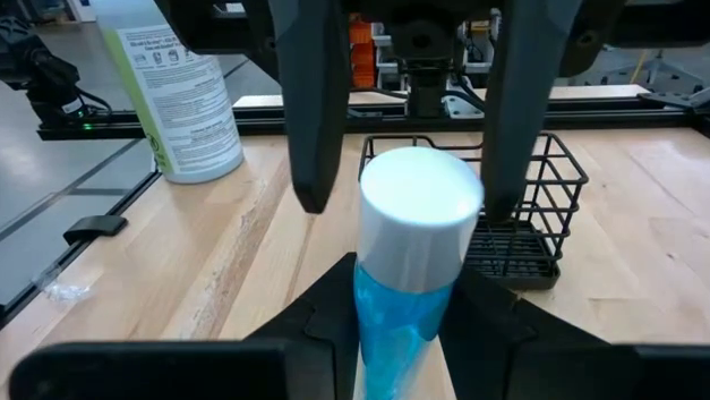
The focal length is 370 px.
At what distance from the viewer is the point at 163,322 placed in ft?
0.934

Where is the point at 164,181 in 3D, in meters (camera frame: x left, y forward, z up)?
(0.245, 0.470, 0.023)

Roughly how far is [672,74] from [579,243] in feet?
11.771

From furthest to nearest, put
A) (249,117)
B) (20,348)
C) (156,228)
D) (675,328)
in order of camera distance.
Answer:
(249,117) → (156,228) → (20,348) → (675,328)

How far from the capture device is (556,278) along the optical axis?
27.3 centimetres

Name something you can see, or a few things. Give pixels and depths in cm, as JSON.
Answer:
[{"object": "white cap", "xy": [419, 219], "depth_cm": 5.8}]

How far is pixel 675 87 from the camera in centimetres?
270.0

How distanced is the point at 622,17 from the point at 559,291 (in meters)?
0.223

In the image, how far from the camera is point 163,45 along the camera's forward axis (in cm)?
37.1

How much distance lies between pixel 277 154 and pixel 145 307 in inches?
10.60

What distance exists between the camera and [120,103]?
0.636 m

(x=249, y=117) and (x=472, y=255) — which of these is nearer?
(x=472, y=255)

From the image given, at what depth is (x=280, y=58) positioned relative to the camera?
7.8cm

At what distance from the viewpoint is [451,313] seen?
0.276 feet

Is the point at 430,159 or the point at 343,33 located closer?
the point at 430,159

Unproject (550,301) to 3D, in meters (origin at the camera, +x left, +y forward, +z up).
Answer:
(-0.150, 0.275, -0.078)

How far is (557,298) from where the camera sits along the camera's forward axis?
10.92 inches

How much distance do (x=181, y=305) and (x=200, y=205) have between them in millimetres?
149
